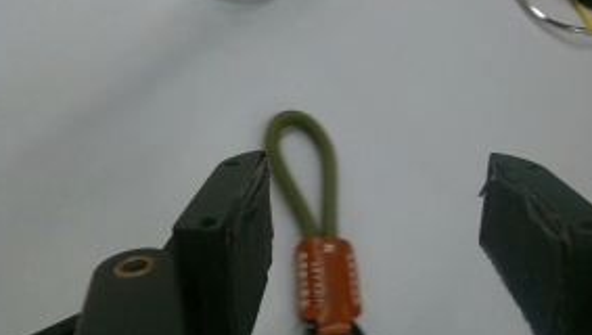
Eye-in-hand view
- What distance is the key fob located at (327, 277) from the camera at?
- 0.18 metres
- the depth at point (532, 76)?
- 0.28 metres
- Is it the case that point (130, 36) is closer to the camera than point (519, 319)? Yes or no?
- no
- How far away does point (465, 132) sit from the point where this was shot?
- 0.24 metres
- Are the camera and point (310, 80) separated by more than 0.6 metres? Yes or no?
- no
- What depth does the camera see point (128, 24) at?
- 0.23 metres
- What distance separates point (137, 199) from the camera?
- 0.19 metres
